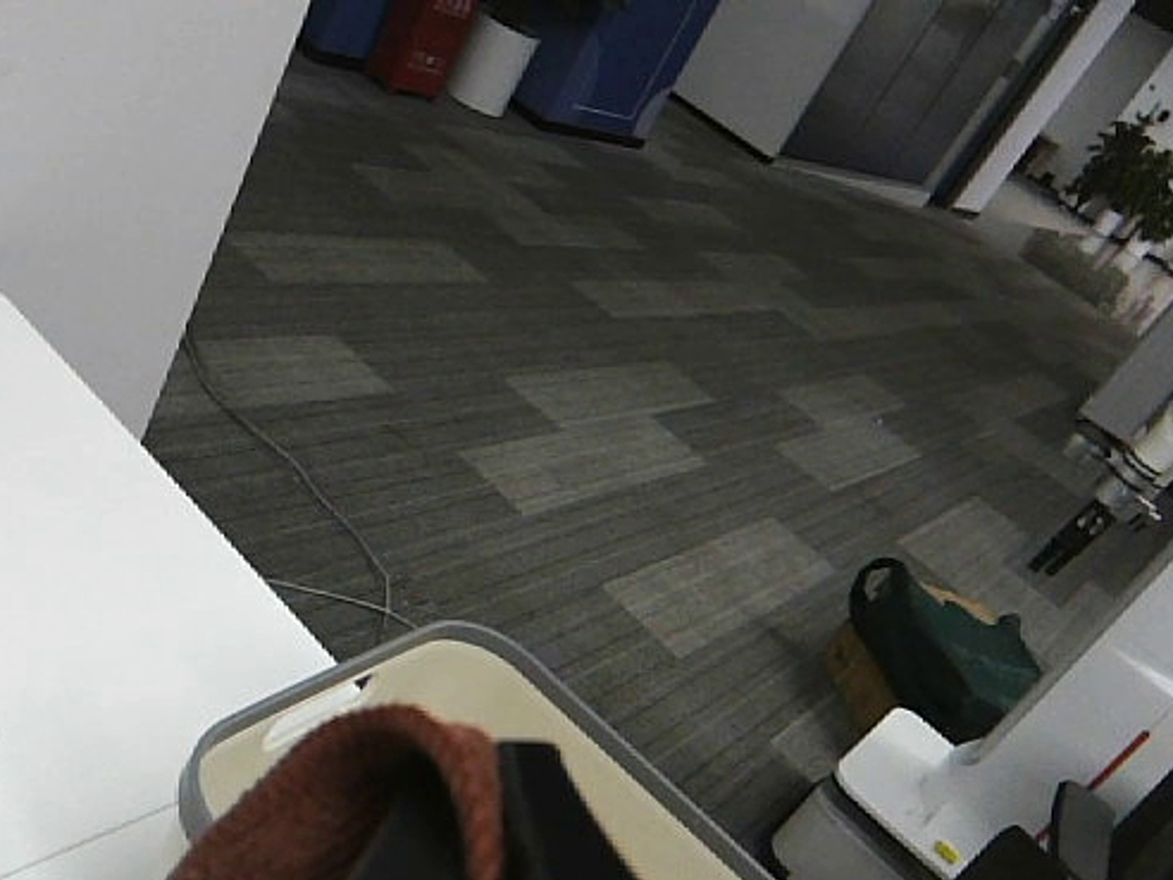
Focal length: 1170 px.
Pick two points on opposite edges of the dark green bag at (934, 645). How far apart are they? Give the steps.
Physical span ≈ 27.6 cm
Opposite edges: (897, 700), (962, 605)
Span in pixels = √((962 − 897)² + (700 − 605)²) = 115 px
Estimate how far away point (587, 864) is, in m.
0.09
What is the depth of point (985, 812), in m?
2.00
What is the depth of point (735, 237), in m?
5.95
